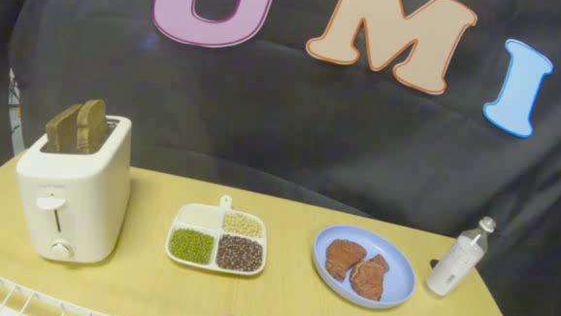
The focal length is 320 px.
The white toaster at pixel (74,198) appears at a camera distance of 32.7 centimeters.
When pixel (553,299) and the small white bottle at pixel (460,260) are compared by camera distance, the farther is pixel (553,299).
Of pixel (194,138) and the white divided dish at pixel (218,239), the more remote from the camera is pixel (194,138).
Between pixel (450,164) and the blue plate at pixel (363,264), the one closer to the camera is the blue plate at pixel (363,264).
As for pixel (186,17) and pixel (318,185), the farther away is pixel (318,185).
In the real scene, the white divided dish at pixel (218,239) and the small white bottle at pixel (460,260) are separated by 41.5 centimeters, point to point.
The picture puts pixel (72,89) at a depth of 70.6 centimeters.
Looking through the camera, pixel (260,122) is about 76.8 centimeters away.
